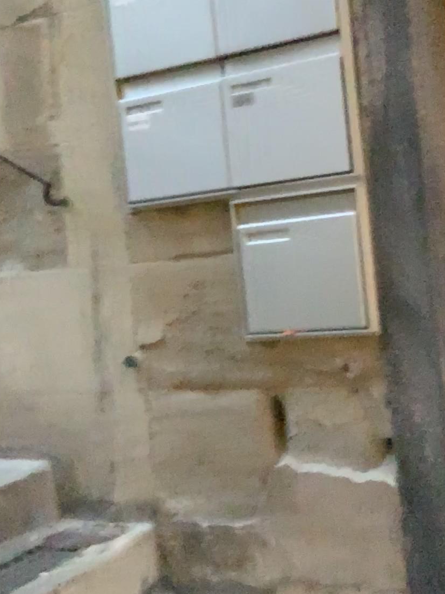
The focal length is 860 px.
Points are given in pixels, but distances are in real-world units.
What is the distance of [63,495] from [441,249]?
3.93 feet

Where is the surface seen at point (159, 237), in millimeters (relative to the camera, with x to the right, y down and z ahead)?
(-155, -149, 2159)

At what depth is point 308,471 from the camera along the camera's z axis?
6.51 feet

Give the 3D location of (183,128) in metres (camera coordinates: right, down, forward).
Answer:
(-0.09, -0.40, 2.06)

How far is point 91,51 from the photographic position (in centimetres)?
220

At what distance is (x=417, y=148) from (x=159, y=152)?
65 centimetres

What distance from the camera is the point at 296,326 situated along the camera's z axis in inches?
75.5

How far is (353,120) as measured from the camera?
183 cm

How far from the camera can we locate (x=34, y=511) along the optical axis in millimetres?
2210

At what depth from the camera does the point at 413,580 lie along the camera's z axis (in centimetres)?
184

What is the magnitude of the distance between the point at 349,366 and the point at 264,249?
326mm

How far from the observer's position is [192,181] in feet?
6.65

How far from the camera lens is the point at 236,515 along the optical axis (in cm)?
210

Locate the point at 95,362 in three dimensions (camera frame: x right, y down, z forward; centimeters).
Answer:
(-33, 17, 227)

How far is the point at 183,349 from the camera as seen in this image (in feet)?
7.02
